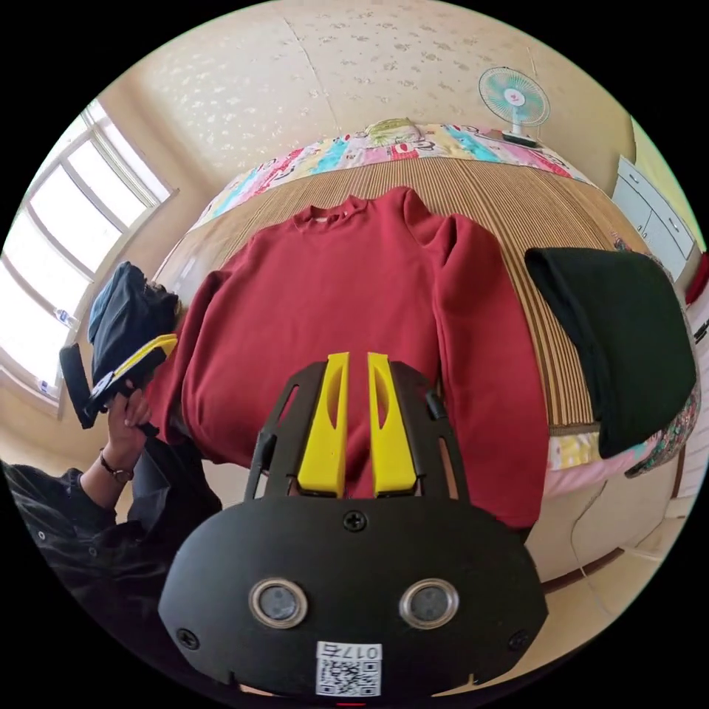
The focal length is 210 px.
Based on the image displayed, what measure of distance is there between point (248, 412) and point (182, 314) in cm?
60.2

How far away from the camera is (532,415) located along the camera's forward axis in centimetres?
22.5

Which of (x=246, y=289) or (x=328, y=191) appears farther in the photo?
(x=328, y=191)

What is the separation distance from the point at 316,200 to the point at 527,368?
0.834 meters

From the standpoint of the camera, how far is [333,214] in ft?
1.733

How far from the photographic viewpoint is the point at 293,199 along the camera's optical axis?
695 mm

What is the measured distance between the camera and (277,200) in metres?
0.745

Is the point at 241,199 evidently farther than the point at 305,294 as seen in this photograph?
Yes

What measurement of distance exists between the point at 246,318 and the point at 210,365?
5.32 inches

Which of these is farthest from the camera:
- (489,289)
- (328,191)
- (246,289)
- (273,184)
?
(273,184)

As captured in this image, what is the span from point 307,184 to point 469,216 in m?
0.754

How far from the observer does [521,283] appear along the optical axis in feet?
1.012

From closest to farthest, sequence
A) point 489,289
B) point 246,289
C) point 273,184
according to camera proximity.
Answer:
point 489,289, point 246,289, point 273,184

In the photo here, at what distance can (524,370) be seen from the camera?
25.1cm

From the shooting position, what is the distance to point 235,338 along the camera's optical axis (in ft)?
1.331

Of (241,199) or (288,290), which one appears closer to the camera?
(288,290)

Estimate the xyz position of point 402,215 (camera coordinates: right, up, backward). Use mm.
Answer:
(121, 361, -428)

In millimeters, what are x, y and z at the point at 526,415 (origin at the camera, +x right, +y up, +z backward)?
(249, -79, -228)

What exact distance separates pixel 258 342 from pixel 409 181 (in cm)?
72.1

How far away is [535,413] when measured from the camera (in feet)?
0.733

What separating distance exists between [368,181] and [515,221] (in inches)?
21.28

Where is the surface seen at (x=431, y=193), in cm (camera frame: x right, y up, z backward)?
(24.3, 52.0, -48.5)

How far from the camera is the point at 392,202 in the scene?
44.7cm
